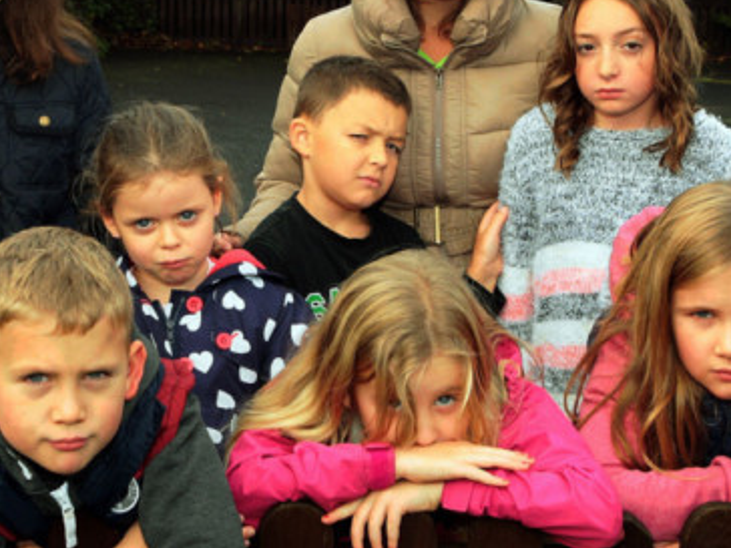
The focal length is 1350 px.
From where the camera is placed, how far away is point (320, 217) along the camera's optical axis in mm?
3319

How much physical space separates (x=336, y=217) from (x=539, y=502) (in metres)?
1.14

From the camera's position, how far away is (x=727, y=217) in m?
2.73

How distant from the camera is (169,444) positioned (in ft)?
7.58

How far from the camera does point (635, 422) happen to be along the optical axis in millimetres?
2762

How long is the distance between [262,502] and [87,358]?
1.59 feet

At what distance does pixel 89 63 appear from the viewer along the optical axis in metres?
3.41

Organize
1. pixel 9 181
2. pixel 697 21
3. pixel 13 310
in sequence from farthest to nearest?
pixel 697 21 → pixel 9 181 → pixel 13 310

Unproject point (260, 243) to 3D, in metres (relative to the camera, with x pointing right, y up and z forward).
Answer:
(-0.26, 0.07, 3.26)

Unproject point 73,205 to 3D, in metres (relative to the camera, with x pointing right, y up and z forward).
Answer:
(-0.74, 0.17, 3.39)

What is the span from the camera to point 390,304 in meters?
2.55

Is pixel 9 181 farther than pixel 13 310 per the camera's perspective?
Yes

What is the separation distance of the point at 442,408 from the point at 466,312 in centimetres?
19

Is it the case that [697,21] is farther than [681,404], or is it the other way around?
[697,21]

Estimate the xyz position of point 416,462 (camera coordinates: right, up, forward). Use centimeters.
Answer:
(9, -34, 243)

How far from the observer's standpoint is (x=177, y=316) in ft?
9.77

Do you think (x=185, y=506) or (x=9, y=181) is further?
(x=9, y=181)

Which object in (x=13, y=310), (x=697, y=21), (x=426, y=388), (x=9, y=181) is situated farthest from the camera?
(x=697, y=21)

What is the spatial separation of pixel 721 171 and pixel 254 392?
132 cm

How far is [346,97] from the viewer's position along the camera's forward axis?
10.7 feet

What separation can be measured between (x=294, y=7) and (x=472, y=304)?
18.9m

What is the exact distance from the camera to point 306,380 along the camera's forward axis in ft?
8.62

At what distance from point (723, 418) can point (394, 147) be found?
103cm
